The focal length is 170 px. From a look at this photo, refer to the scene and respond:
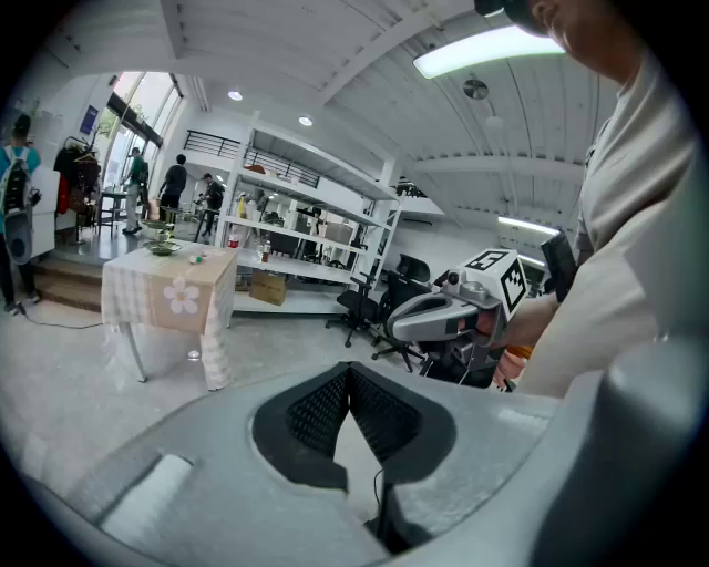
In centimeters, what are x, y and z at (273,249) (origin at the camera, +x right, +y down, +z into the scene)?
(-107.0, -43.0, 218.0)

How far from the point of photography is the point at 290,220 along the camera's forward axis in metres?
1.846

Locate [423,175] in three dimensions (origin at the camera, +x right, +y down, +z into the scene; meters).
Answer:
(1.494, -2.148, 2.923)

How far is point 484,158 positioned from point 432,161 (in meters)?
0.910

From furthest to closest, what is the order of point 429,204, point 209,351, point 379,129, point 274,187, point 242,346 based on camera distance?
1. point 429,204
2. point 379,129
3. point 274,187
4. point 242,346
5. point 209,351

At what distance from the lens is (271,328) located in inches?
66.29

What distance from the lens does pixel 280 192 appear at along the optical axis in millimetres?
1853

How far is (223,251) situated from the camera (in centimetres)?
110.6

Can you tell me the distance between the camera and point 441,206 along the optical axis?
12.218ft

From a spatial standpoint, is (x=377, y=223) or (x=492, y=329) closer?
(x=492, y=329)

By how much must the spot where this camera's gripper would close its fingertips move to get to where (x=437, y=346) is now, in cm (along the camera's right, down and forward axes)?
(10.2, 3.0, 8.0)

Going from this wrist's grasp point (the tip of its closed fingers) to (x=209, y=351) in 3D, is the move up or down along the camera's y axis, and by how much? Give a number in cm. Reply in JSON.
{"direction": "down", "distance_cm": 31.0}

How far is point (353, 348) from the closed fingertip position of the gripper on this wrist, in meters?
1.861

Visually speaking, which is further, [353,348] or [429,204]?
[429,204]

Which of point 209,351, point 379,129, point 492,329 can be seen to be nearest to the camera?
point 492,329

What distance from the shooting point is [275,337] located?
5.156 feet

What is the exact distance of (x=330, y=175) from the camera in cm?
202.1

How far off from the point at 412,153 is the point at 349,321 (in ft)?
9.923

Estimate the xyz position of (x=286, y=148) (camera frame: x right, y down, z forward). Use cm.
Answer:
(-67.2, -139.0, 143.0)

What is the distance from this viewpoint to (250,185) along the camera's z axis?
166.7 cm

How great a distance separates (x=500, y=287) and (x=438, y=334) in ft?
0.314

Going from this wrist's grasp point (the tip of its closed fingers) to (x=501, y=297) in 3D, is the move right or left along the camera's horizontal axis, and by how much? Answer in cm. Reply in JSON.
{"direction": "right", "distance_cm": 16.7}

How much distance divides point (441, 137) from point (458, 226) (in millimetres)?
3736

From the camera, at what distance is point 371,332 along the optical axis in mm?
2173

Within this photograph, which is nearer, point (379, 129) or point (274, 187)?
point (274, 187)

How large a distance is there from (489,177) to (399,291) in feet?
9.115

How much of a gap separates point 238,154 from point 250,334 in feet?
5.435
